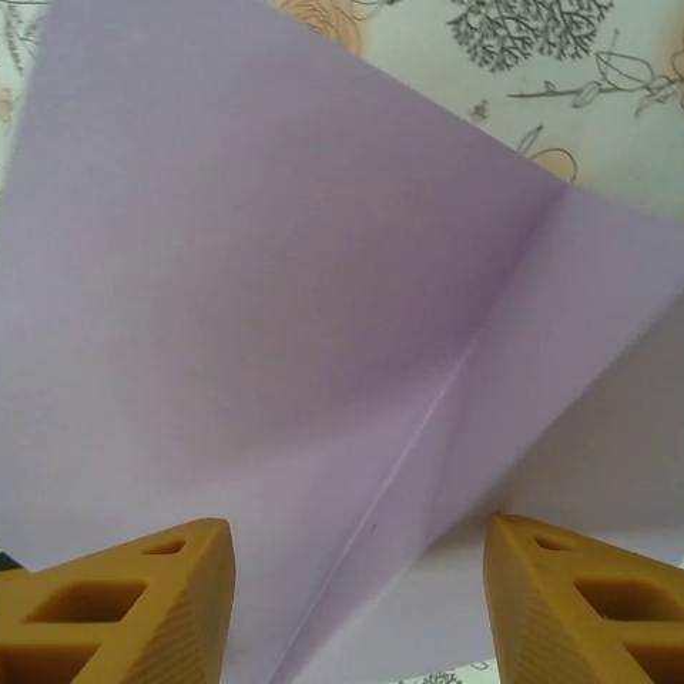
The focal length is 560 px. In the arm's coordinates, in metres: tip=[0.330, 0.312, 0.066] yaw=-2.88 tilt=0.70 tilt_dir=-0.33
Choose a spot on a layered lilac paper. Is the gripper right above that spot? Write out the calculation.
Layered lilac paper: at (255, 224)
Spot straight below the gripper: (415, 509)
Error right in the picture ≈ -0.025 m
Error up in the picture ≈ 0.055 m
Picture right, in the arm's axes = (cos(yaw), sin(yaw)) = (cos(-2.88), sin(-2.88)) = (-0.966, -0.259)
Picture up, in the arm's axes = (-sin(yaw), cos(yaw)) = (0.259, -0.966)
Move = error right × picture right + error up × picture up = -0.025 × (-0.966, -0.259) + 0.055 × (0.259, -0.966) = (0.038, -0.047) m
New position = tip + move = (0.330, 0.312) + (0.038, -0.047) = (0.368, 0.265) m
Length of the move = √(0.038² + (-0.047)²) = 0.060 m
Lined up (within 0.02 m)? 0.060 ≥ 0.02, so no
